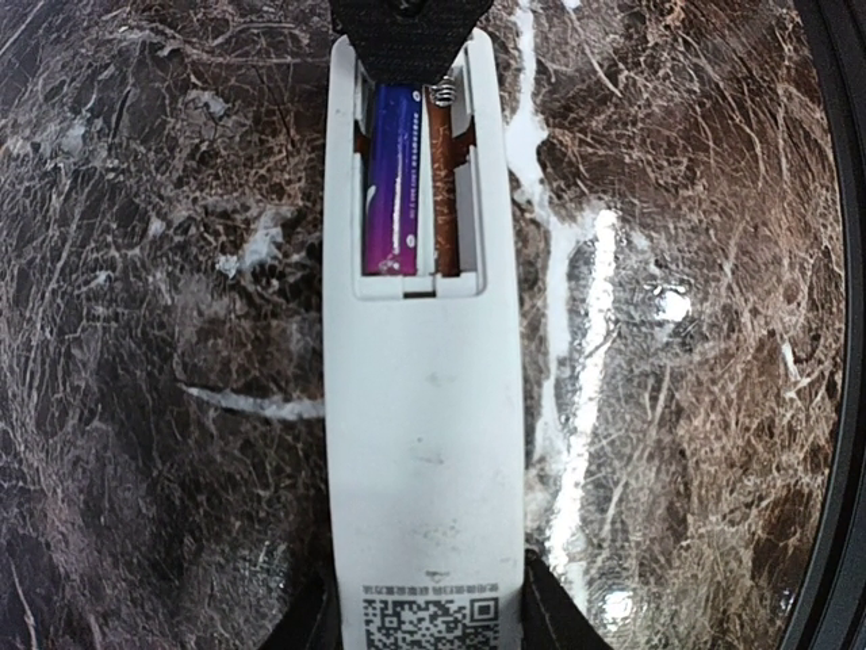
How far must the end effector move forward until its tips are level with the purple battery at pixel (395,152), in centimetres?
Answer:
2.9
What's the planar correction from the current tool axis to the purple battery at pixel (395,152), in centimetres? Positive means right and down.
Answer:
-0.8, -8.3
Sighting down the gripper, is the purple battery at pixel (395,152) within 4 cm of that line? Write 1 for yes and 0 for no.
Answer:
0
